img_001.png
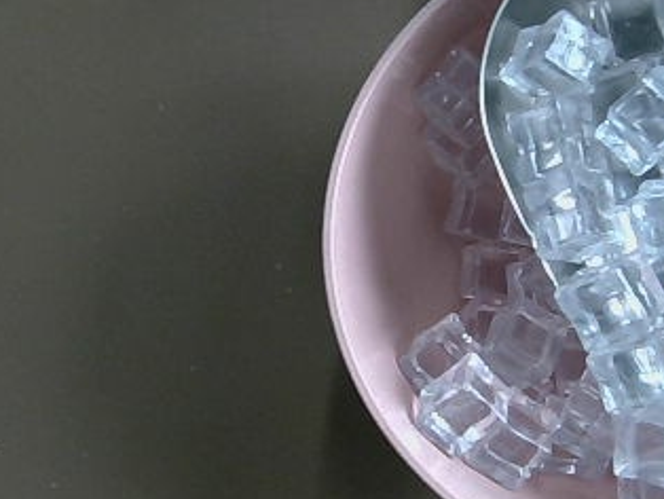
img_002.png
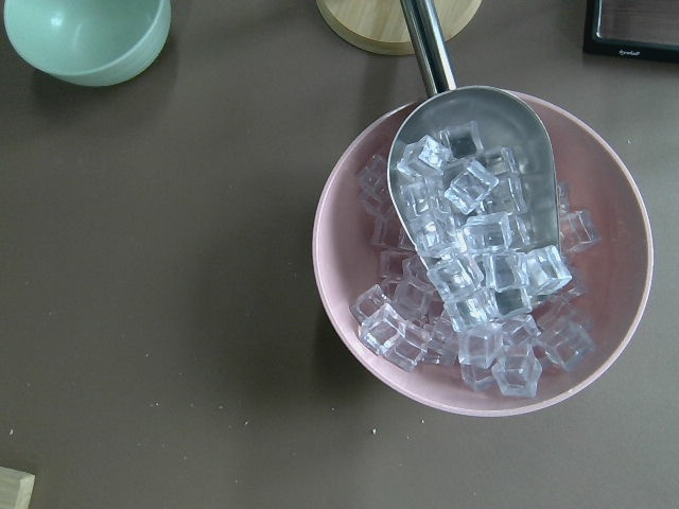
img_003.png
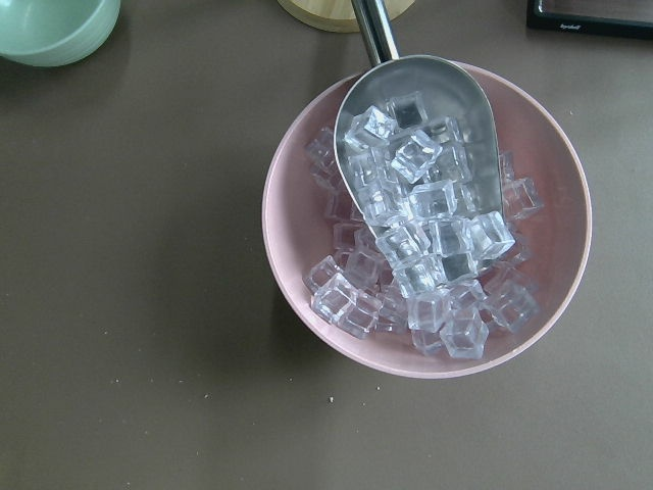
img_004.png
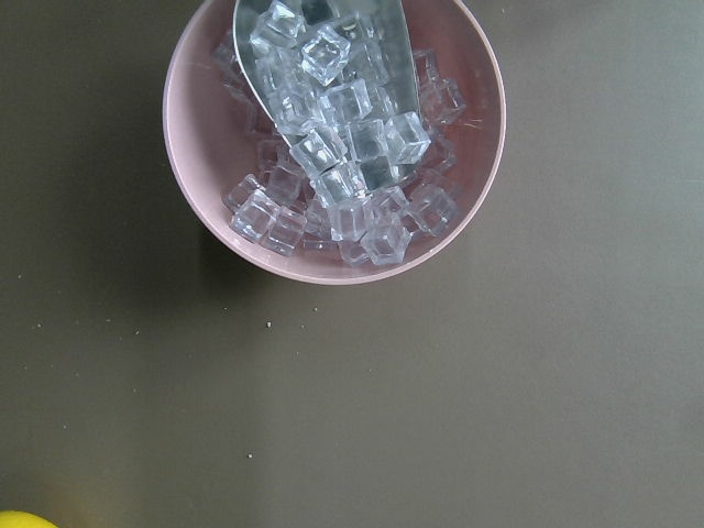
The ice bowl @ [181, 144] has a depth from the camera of 11.9 inches.
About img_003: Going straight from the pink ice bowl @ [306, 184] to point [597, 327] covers 9.8 inches.
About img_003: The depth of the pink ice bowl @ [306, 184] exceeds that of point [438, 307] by 1.8 inches.
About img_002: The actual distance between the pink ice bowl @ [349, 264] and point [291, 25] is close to 9.2 inches.
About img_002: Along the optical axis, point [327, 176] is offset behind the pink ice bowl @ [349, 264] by 2.4 inches.
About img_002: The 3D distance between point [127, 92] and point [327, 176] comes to 7.7 inches.
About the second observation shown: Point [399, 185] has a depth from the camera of 12.1 inches.
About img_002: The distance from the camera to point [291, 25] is 17.1 inches.
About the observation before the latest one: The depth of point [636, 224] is 14.8 inches.
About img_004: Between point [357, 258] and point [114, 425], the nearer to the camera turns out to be point [357, 258].
